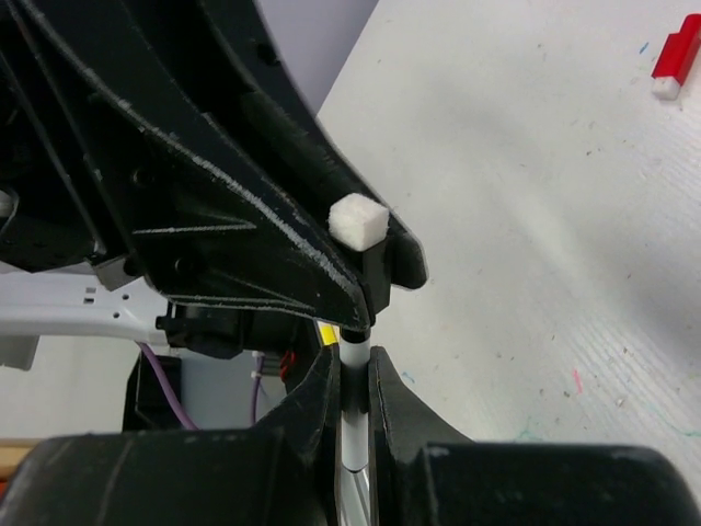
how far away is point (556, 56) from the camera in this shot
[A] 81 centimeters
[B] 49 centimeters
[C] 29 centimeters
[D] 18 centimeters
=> [C]
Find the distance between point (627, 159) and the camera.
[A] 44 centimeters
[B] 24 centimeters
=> [B]
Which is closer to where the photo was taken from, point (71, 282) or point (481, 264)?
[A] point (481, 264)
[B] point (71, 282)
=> [A]
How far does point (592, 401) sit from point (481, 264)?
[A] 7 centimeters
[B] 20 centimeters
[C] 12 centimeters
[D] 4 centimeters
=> [C]
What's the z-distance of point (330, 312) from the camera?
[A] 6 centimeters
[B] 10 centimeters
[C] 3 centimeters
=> [B]
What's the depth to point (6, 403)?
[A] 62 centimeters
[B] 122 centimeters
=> [B]
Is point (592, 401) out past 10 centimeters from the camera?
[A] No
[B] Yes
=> [B]
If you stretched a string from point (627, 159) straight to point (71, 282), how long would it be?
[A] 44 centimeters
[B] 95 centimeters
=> [A]
